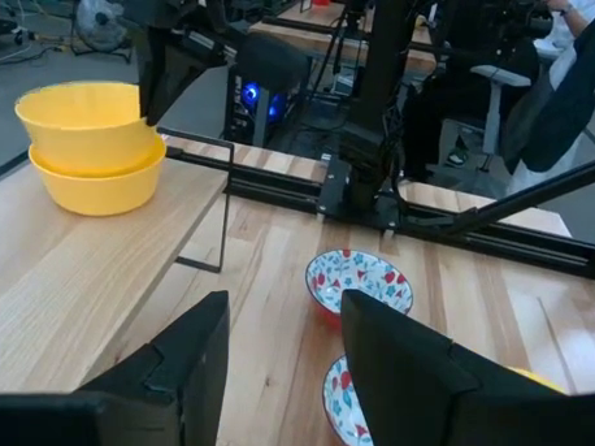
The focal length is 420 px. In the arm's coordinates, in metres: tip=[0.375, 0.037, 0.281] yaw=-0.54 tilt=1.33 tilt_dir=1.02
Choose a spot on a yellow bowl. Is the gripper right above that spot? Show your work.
Yellow bowl: at (90, 135)
Spot straight below the gripper: below the picture
Gap right in the picture ≈ -0.136 m
Gap up in the picture ≈ 0.240 m
Picture right, in the arm's axes = (cos(yaw), sin(yaw)) = (cos(-0.54), sin(-0.54)) = (0.858, -0.514)
Picture up, in the arm's axes = (-sin(yaw), cos(yaw)) = (0.514, 0.858)
Move = gap right × picture right + gap up × picture up = -0.136 × (0.858, -0.514) + 0.240 × (0.514, 0.858) = (0.007, 0.276) m
Goal = tip + move = (0.375, 0.037) + (0.007, 0.276) = (0.382, 0.313) m
Length of the move = √(0.007² + 0.276²) = 0.276 m
Lined up (within 0.02 m)? 0.276 ≥ 0.02, so no
